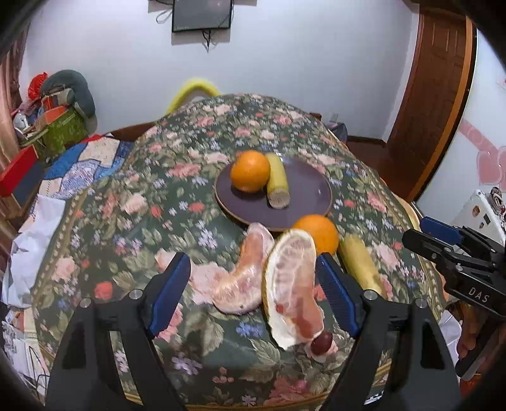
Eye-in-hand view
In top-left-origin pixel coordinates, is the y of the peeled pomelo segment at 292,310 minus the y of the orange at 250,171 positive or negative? Positive.
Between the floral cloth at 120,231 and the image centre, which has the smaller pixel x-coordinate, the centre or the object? The object.
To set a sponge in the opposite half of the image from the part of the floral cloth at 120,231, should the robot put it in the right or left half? Right.
